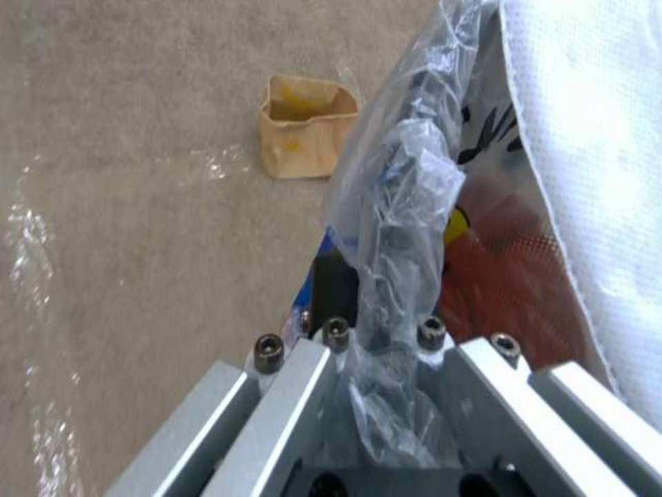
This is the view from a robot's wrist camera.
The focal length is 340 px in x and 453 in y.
Operator: What's the difference between how far the surface at <53, 357> is and how far the surface at <455, 81> is from the camera? Use centimetres. Roughly is fine. Leave out the unit.
Robot: 25
Operator: closer one? the surface at <196, 319> / the surface at <261, 199>
Robot: surface at <196, 319>
Operator: Find the depth of the surface at <258, 359>. Use centimetres. Roughly is fine. Leave out the unit.
Robot: 9
Operator: Distance of the surface at <301, 371> from camera < 10 cm? (yes/no)
Robot: Yes.
Operator: Tell me the distance from the camera to the surface at <116, 302>. Use centimetres. Roughly is fine. Leave out the unit.
Robot: 40
